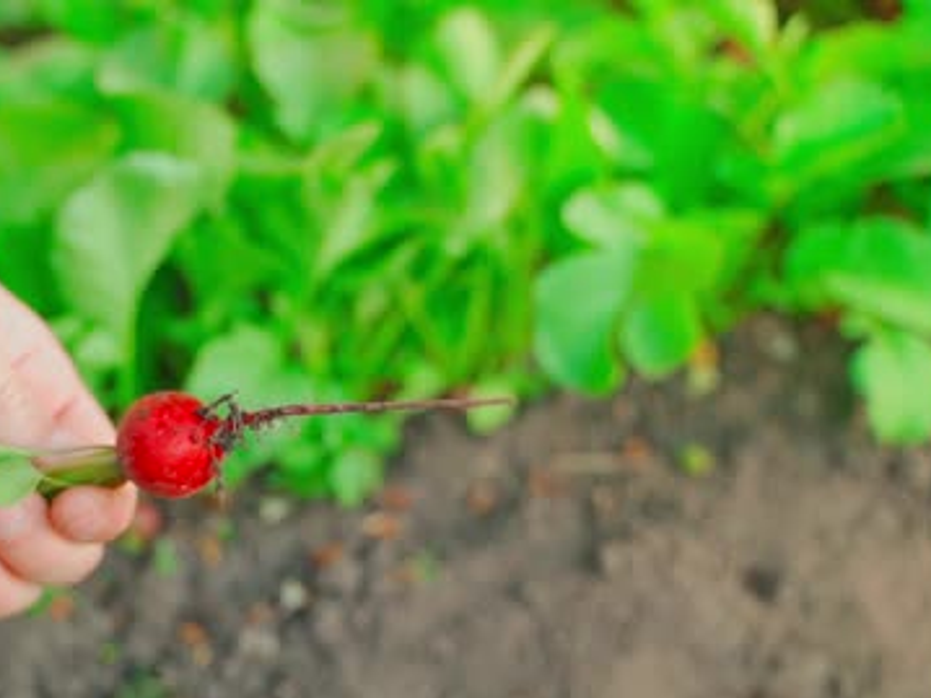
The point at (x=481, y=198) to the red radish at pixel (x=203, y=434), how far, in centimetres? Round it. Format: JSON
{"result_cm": 24}
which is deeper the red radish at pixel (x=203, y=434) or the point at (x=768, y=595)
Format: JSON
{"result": "point at (x=768, y=595)"}
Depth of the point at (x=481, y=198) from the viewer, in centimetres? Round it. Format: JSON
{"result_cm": 72}
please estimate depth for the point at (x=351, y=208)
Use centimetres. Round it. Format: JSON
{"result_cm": 71}
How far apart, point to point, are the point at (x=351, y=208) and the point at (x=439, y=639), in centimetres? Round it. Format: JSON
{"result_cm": 15}
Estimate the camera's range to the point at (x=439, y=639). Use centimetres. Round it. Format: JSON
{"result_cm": 74}
